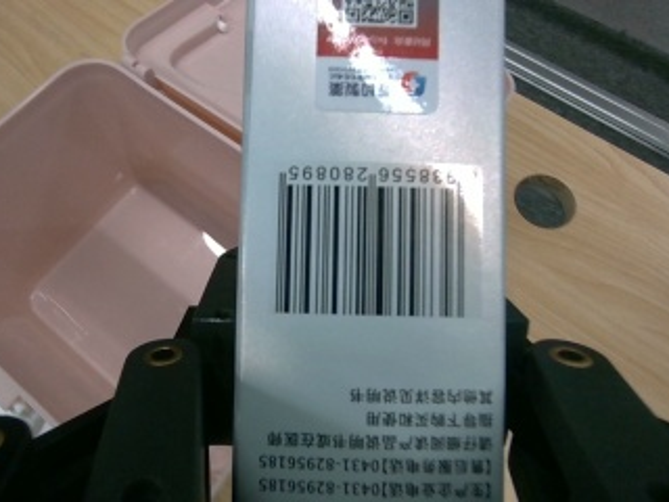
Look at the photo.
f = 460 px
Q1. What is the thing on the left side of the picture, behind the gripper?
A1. An open pink plastic container

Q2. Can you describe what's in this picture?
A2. A black gripper holds a pale box with a barcode and upside-down Chinese text, above a wood-look table with an open pink plastic container on it.

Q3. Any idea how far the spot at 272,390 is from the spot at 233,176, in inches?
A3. 8.5 inches.

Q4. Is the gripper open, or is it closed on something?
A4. Closed around a box

